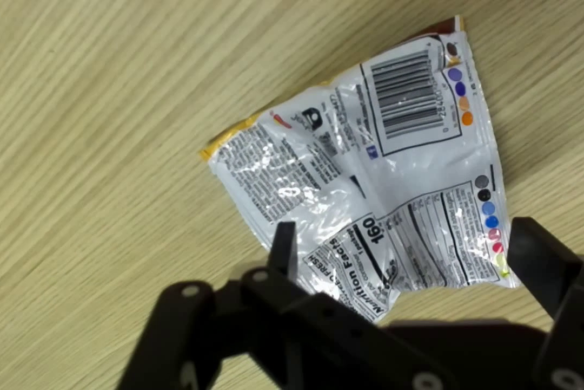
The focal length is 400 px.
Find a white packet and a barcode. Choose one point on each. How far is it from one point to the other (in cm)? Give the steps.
White packet: pixel (358, 173), depth: about 18.8 cm
Barcode: pixel (406, 94), depth: about 17.4 cm
Difference in the image plane: about 4.0 cm
Depth difference = 18.8 - 17.4 = 1.4 cm
Total distance = sqrt(difference in the image plane^2 + depth difference^2) = sqrt(4.0^2 + 1.4^2) = 4.2 cm
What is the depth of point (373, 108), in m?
0.18
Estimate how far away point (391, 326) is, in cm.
9.7
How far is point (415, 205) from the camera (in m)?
0.19
